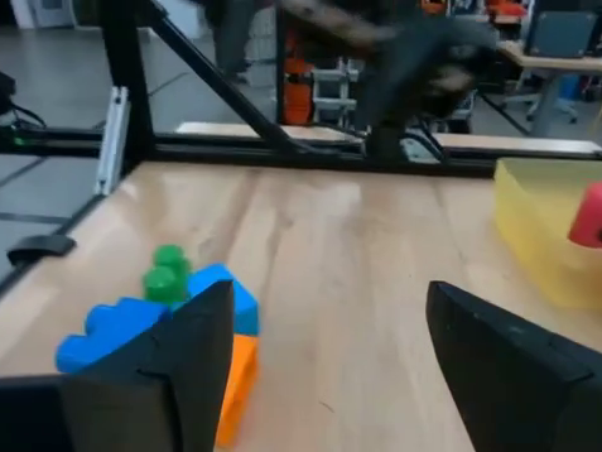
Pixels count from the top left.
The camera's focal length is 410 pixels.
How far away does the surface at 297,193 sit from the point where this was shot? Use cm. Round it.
about 53 centimetres
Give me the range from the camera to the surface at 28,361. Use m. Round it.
about 0.30 metres
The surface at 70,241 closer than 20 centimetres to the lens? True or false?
false
